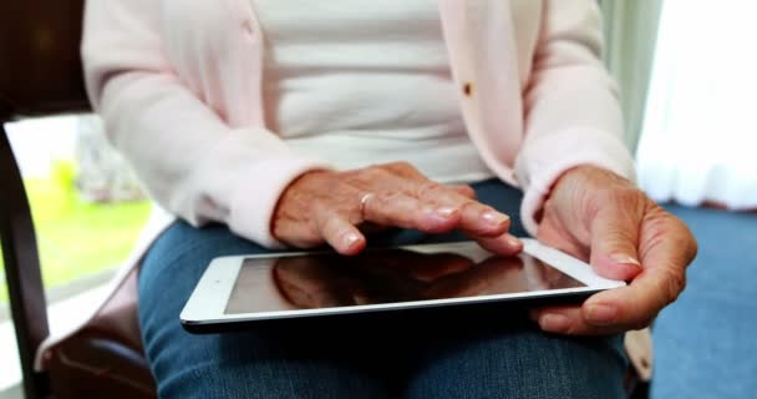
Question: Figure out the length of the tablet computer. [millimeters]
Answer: 196 millimeters.

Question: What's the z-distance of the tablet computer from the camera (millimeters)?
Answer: 358 millimeters.

